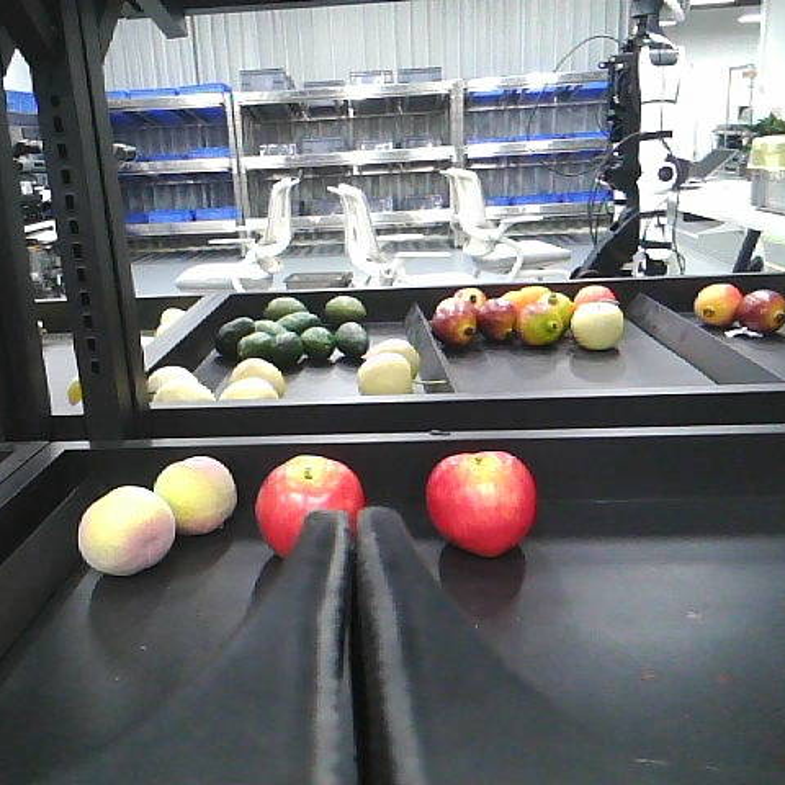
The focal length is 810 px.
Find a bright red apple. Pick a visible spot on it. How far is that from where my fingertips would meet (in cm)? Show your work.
Where the fingertips would meet: pixel (348, 569), depth ≈ 12.0 cm
Bright red apple: pixel (496, 318), depth ≈ 139.9 cm
Ahead = object depth − fingertip depth = 139.9 − 12.0 = 127.9 cm
Right of the fingertips ≈ 25.7 cm
Down from the fingertips ≈ -11.6 cm
Straight-line distance = √(ahead² + right² + down²) = √(127.9² + 25.7² + (-11.6)²) = 131.0 cm
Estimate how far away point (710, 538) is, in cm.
73.5
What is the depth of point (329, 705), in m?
0.070
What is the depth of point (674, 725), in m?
0.510
